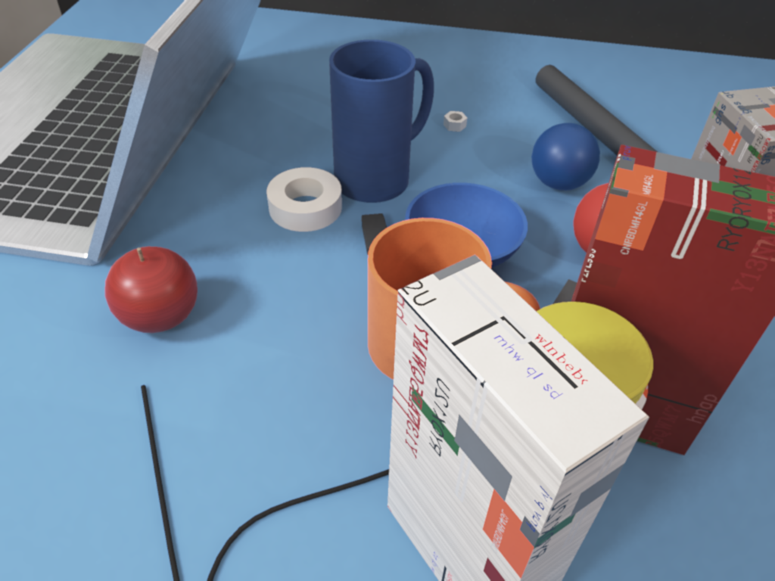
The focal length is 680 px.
How far is the spot at pixel (624, 278) from me, looking through this camera? Report lengths in millimetres. Roughly is fine.

342mm.

Compare the depth of the mug at (375, 116) and the nut at (455, 121); which is closer to the camera?

The mug.

Say which is more distant from the camera: the spot at pixel (750, 462) or the box at (497, 431).

The spot at pixel (750, 462).

Checking: how far is the spot at pixel (313, 323) from my camera right now? Report lengths in millimetres. Roughly is fine.

487mm.

